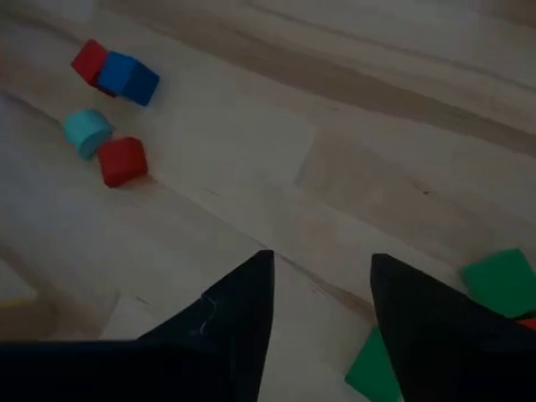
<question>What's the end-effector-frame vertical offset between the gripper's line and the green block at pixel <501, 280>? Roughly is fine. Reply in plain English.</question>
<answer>Jog 5 cm down.</answer>
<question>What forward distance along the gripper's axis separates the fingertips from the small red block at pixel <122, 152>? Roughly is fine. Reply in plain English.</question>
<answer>19 cm in the pointing direction.</answer>
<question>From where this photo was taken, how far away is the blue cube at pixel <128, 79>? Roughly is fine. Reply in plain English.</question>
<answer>29 cm or so.</answer>
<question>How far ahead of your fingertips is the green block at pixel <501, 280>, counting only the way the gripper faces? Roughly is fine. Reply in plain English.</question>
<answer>6 cm forward.</answer>
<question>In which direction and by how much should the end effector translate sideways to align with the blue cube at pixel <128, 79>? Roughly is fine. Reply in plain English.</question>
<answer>Around 14 cm left.</answer>
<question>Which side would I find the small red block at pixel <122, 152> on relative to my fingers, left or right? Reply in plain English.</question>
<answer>It's left for the small red block at pixel <122, 152>.</answer>
